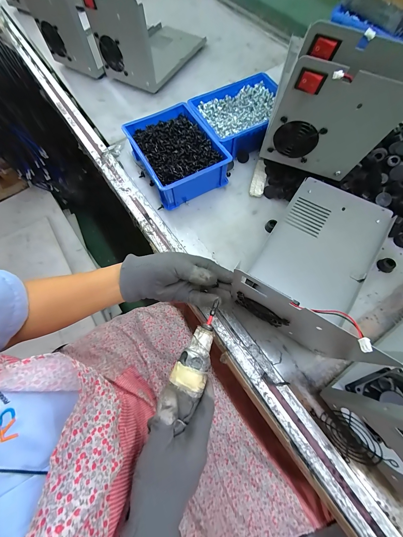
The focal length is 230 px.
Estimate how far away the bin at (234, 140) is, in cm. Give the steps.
Edges: (196, 114), (276, 84)
Physical span ≈ 18.8 cm
Apparent span = √((276 - 196)² + (114 - 84)²) = 85 px
Depth = focal length × physical span / apparent span = 230 × 18.8 / 85 = 50.9 cm
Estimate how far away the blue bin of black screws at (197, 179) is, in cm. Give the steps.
Edges: (161, 110), (200, 194)
Physical span ≈ 18.9 cm
Apparent span = √((200 - 161)² + (194 - 110)²) = 93 px
Depth = focal length × physical span / apparent span = 230 × 18.9 / 93 = 46.7 cm
